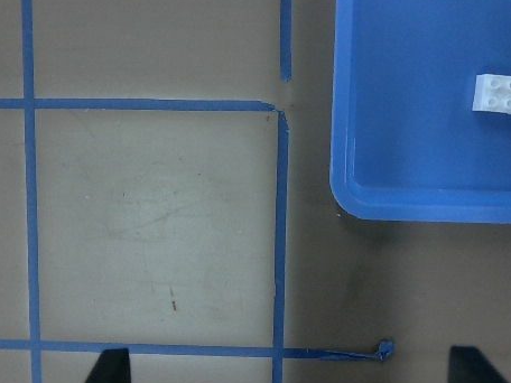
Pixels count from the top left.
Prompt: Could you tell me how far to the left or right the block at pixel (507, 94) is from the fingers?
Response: Right 20.8 centimetres

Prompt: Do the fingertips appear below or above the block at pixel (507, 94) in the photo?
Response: Below

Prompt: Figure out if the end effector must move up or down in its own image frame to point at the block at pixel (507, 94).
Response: Up

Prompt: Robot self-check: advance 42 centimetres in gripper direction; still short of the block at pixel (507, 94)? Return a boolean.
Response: False

